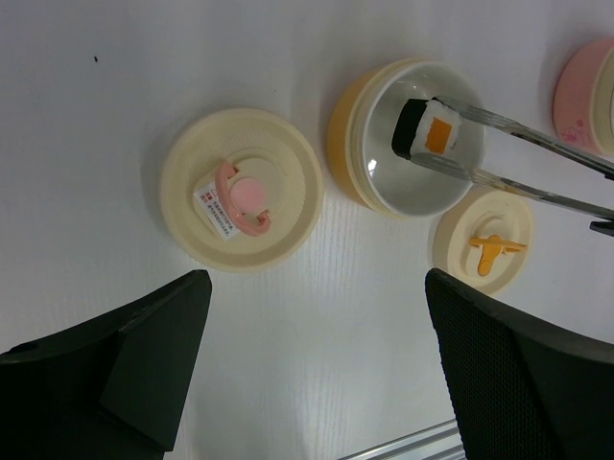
[request] If a conveyor moved the sushi roll sideways until it reached the gripper, would it carry the sushi roll left or right in the camera image?
[reply] left
[request] For an observer opposite the camera and looking at it, does the pink handle appear to the left of the sushi roll?
[reply] no
